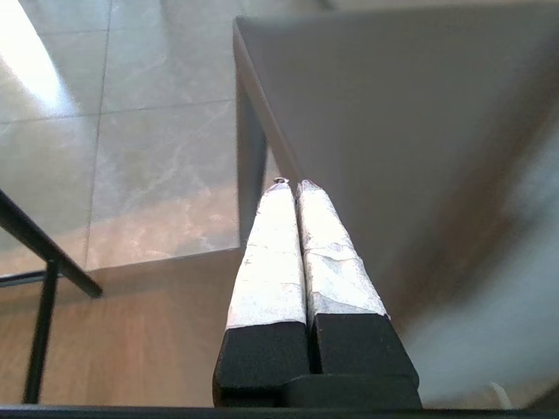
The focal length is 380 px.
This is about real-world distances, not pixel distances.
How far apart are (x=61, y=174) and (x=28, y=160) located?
4.66 inches

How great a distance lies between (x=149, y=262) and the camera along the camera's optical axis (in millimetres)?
852

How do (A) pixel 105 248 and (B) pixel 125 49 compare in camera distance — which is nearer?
(A) pixel 105 248

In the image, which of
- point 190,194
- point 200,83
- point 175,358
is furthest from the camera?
point 200,83

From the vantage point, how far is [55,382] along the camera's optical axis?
0.675 m

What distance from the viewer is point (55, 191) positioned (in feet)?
3.155

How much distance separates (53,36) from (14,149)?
66.8cm

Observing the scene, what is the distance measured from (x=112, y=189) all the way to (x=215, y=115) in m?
0.406

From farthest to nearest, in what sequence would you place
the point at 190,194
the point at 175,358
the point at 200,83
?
the point at 200,83 > the point at 190,194 > the point at 175,358

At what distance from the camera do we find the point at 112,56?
4.507ft

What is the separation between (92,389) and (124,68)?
1.087 metres

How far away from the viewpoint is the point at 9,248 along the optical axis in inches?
32.90

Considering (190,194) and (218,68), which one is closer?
(190,194)

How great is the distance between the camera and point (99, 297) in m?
0.788

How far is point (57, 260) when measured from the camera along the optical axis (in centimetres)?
69.5

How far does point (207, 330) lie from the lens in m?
0.769

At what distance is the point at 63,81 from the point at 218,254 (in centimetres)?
90.7

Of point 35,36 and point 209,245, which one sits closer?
point 209,245

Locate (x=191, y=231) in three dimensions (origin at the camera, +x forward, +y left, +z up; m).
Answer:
(0.919, 0.215, -0.054)

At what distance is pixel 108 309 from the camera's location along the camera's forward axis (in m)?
0.774

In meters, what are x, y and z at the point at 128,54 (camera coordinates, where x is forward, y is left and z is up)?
(1.394, 0.567, 0.582)

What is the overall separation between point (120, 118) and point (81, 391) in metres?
0.801

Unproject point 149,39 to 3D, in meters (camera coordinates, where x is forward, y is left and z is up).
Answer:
(1.472, 0.514, 0.672)
